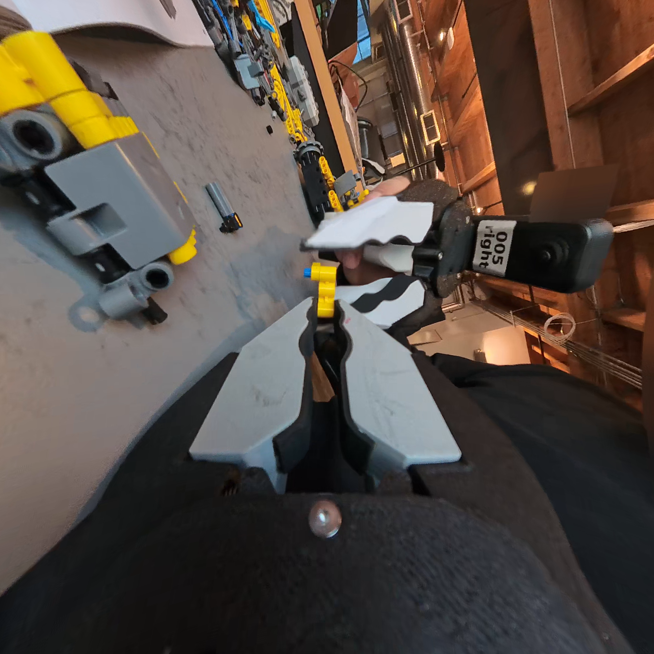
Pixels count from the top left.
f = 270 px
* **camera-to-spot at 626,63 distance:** 262.6 centimetres.
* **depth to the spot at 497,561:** 4.5 centimetres.
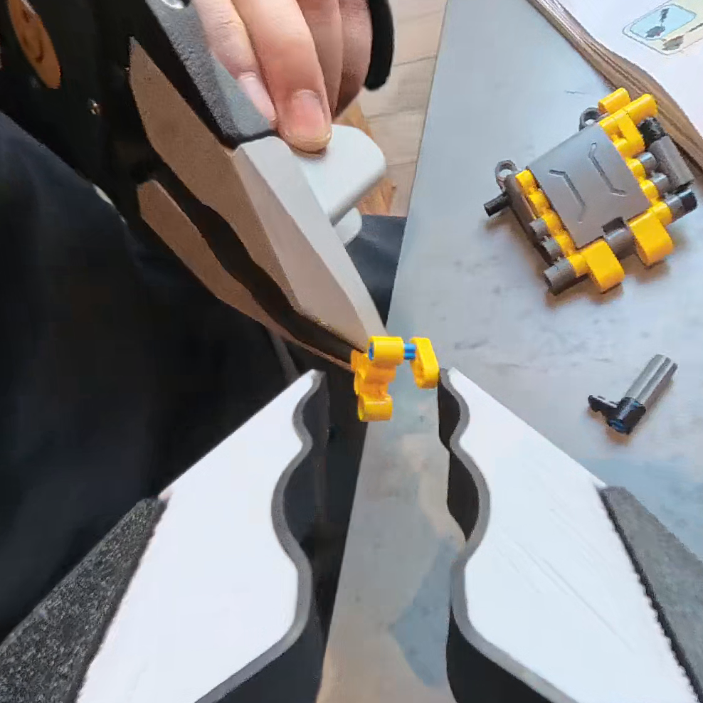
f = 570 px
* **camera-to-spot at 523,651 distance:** 6.3 centimetres.
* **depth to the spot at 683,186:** 17.8 centimetres.
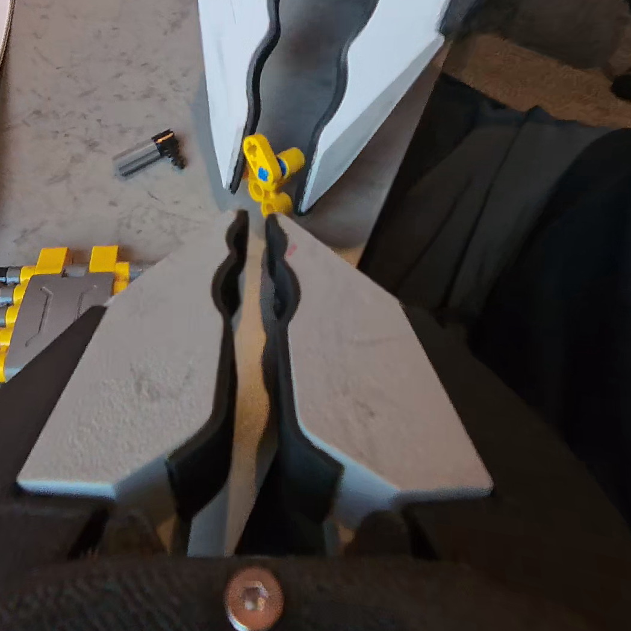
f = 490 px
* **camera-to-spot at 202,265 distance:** 10.4 centimetres.
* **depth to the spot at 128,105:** 17.3 centimetres.
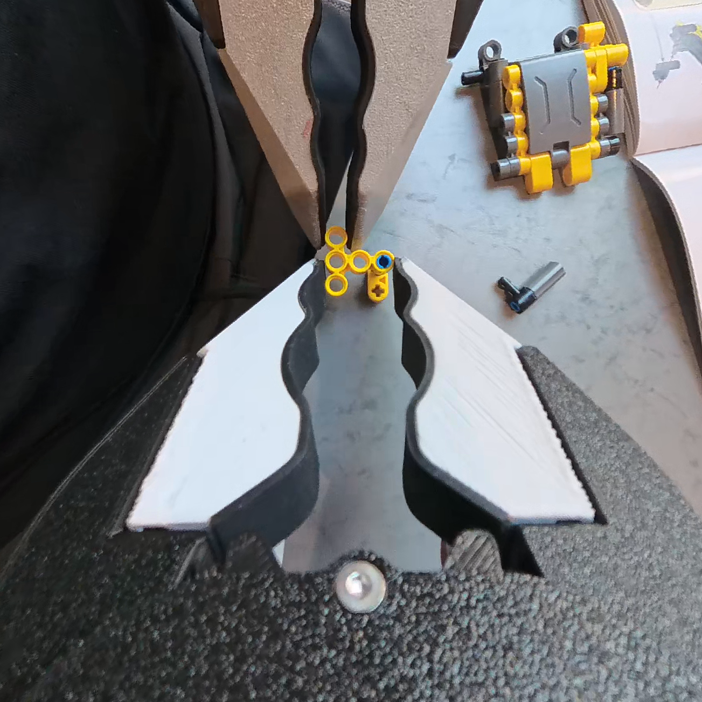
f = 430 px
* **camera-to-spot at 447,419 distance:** 8.0 centimetres.
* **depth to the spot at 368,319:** 16.4 centimetres.
